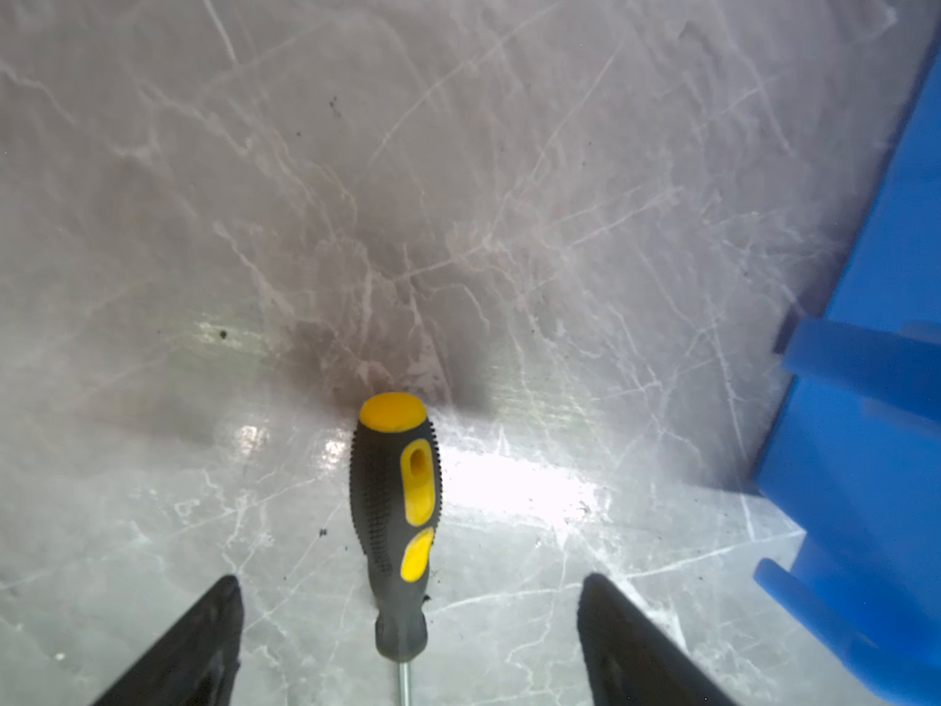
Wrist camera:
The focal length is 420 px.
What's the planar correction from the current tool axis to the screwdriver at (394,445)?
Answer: 0.5 cm to the left and 2.4 cm up
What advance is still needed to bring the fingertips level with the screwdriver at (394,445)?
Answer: approx. 2.3 cm
